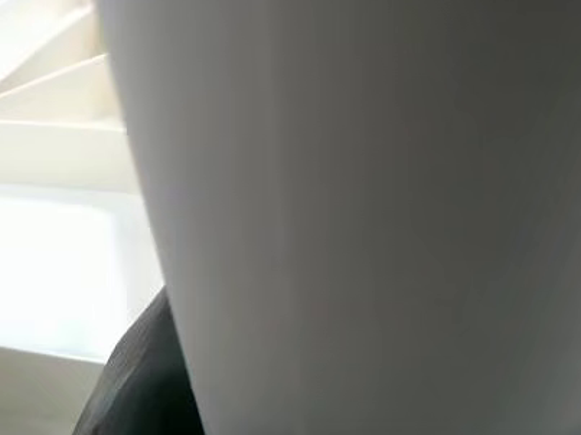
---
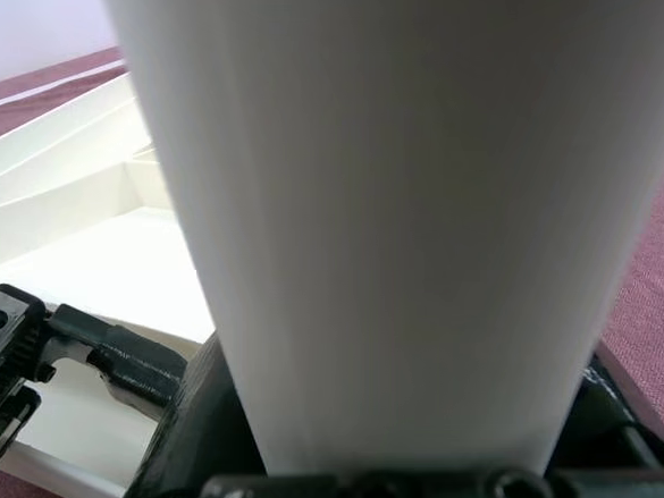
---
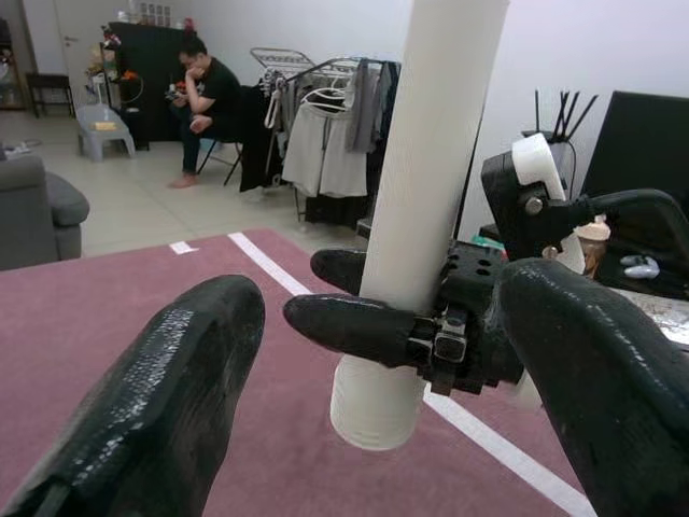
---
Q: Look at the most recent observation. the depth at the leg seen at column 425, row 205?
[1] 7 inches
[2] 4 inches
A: [1] 7 inches
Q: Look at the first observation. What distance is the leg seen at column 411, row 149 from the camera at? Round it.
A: 2 inches
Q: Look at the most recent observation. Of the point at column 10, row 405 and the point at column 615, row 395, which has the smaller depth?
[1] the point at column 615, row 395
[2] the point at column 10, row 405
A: [1] the point at column 615, row 395
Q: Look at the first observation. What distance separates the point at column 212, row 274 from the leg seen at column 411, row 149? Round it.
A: 1 inch
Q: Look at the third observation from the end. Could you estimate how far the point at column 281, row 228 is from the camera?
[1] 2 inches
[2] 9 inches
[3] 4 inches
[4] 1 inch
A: [1] 2 inches
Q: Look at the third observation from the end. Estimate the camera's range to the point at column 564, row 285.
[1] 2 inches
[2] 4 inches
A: [1] 2 inches
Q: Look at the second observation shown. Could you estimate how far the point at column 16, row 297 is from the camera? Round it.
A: 5 inches
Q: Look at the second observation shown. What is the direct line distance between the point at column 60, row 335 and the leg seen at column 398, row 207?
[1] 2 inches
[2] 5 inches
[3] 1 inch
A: [2] 5 inches
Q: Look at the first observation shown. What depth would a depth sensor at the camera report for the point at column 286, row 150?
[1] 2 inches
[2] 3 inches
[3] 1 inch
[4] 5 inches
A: [1] 2 inches
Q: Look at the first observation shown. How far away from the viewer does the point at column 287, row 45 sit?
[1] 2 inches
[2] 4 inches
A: [1] 2 inches
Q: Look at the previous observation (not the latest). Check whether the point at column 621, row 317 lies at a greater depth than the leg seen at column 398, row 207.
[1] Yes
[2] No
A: [1] Yes
